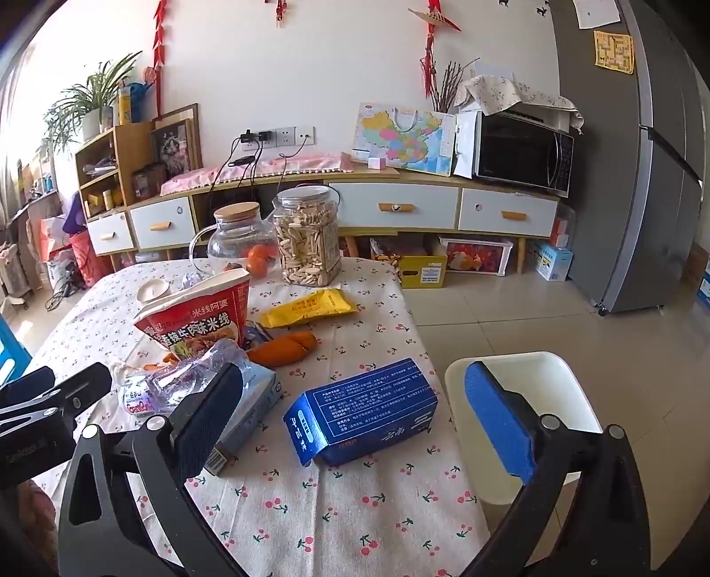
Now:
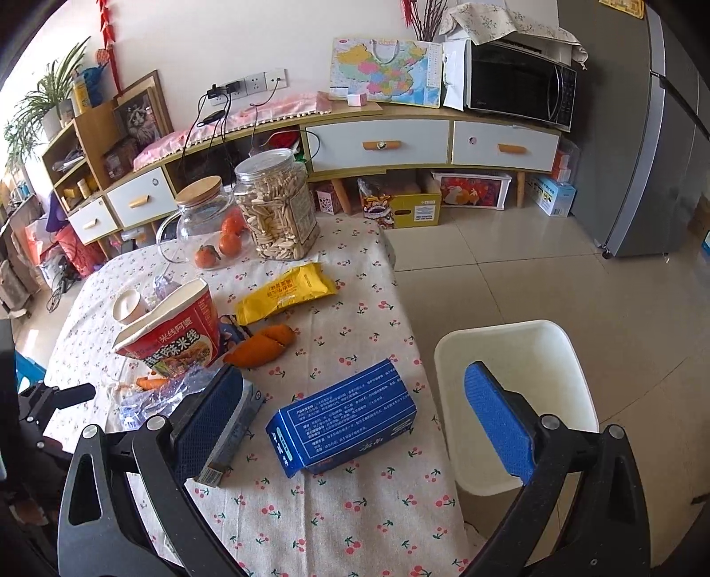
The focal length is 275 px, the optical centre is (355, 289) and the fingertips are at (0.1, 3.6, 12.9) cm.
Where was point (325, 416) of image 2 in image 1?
[351, 400]
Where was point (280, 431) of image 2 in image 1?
[303, 413]
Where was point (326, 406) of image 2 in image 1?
[352, 391]
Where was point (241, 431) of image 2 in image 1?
[255, 419]
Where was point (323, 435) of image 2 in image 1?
[349, 416]
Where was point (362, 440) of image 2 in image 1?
[386, 424]
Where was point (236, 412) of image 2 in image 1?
[254, 397]
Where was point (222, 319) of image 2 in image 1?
[246, 323]
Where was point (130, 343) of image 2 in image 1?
[159, 311]
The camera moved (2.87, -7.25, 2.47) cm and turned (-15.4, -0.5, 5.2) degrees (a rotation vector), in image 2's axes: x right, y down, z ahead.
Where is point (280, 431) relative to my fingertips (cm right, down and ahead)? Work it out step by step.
Same point in image 1: (303, 413)
Lens distortion: too large to triangulate
Estimated depth: about 20.3 cm
Right of the camera: about -6.3 cm
Down from the camera: about 11.9 cm
Offset = (right, down, depth) - fingertips = (-6.3, 11.9, 20.3) - (0.1, 3.6, 12.9) = (-6.4, 8.3, 7.4) cm
If I closed now, would that point be between the fingertips? no
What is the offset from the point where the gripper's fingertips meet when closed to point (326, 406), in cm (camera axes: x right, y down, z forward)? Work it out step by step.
Same point in image 1: (352, 391)
Lens distortion: small
Corrected for the turn = (352, 391) rotated by (15.4, 0.5, -5.2) degrees = (360, 313)
Disparity in y = 313 - 406 = -93 px
Pixels from centre = 313 - 289 = 24 px
Depth = (focal length * move down - pixels from centre * move ahead) / disparity = (275 * (-7.25) - 24 * 2.47) / (-93) = (-1993.75 - 59.28) / (-93) = -2053.03 / (-93) = 22.1 cm
Right of the camera: about -2.5 cm
Down from the camera: about 10.0 cm
Offset = (right, down, depth) - fingertips = (-2.5, 10.0, 22.1) - (0.1, 3.6, 12.9) = (-2.6, 6.4, 9.2) cm
If I closed now, would that point be between the fingertips? no
